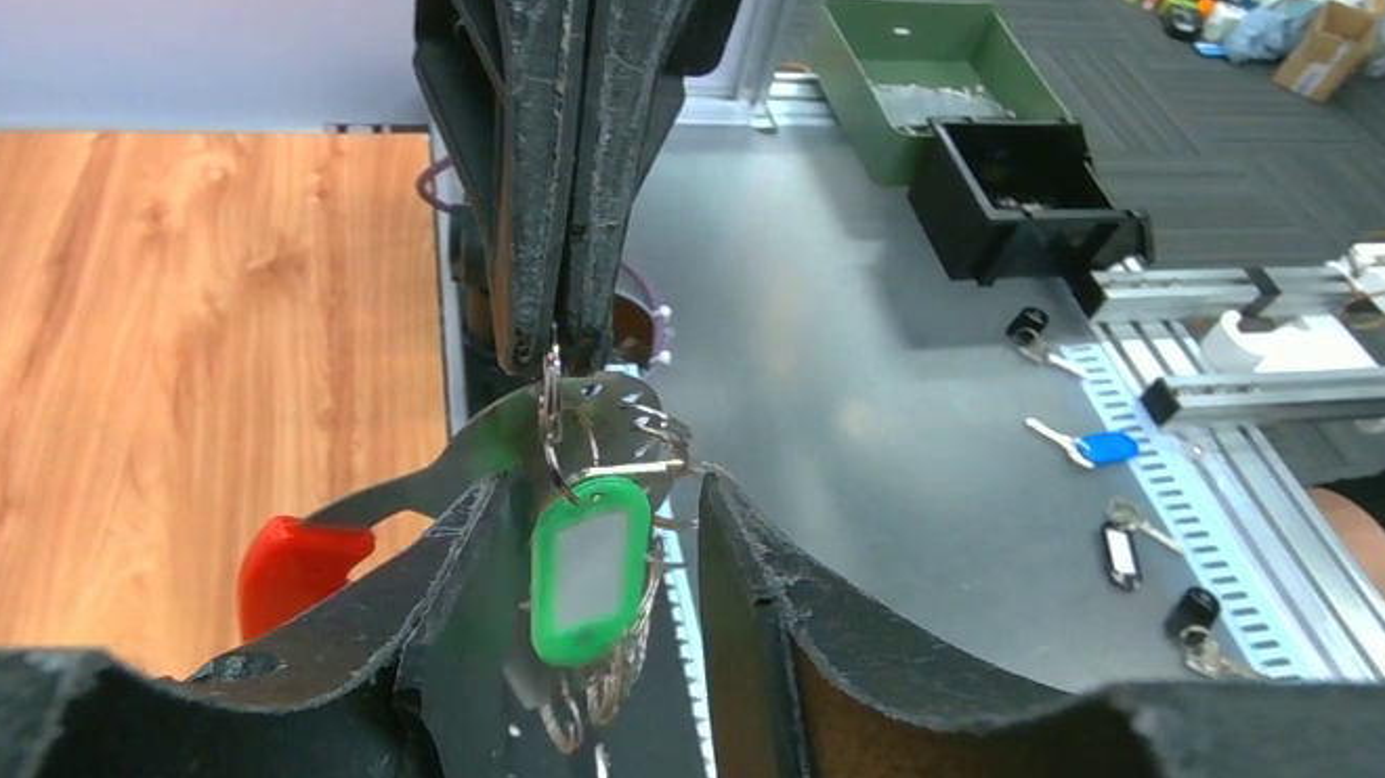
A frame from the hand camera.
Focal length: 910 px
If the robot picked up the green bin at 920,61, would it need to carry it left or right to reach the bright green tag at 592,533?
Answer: left
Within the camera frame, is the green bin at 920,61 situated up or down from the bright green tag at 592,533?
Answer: up
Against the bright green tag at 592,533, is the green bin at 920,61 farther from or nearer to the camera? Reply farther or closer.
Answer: farther
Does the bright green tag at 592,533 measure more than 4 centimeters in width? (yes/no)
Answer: no
